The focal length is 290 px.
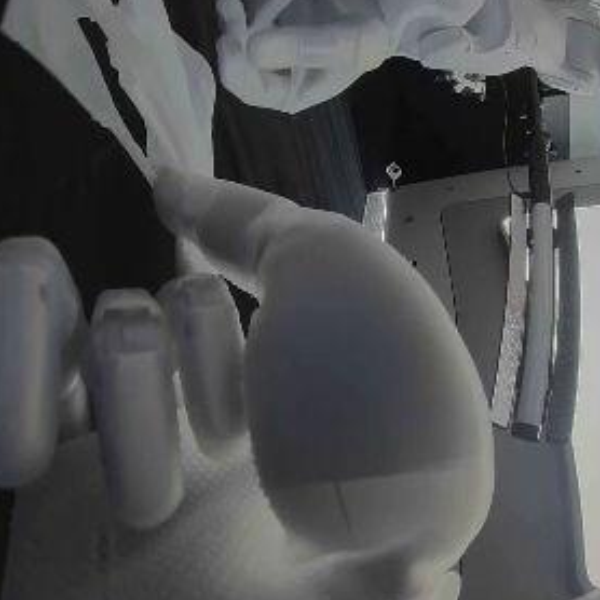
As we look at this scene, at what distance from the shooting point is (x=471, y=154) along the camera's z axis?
8.494 ft

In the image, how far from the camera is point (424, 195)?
274.2 cm

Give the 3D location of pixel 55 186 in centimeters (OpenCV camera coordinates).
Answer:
(-44.3, -15.9, 38.7)

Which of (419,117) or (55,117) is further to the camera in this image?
(419,117)

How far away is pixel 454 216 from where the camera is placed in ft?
7.771

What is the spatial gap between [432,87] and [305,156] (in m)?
1.842

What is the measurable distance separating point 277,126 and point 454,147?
91.67 inches

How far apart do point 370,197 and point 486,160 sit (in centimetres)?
130.4

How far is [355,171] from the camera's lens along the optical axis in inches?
98.19

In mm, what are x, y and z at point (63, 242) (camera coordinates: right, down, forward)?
(-430, -76, 411)

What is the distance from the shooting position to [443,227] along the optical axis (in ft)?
7.607

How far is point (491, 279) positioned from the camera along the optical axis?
1.811 meters

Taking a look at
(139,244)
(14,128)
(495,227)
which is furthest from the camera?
(495,227)

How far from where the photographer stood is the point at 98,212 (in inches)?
18.73

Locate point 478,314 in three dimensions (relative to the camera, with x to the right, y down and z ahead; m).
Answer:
(1.127, 0.091, 1.677)

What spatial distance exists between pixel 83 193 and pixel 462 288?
209.3 cm

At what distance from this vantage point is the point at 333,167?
73.43 inches

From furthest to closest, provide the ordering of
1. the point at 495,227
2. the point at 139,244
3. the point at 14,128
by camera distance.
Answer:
the point at 495,227 > the point at 139,244 > the point at 14,128

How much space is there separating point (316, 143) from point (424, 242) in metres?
1.227

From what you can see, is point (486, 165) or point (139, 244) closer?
point (139, 244)

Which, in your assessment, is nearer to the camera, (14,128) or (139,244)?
(14,128)

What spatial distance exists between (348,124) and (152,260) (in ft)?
7.512

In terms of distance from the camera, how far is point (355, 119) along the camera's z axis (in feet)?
8.801
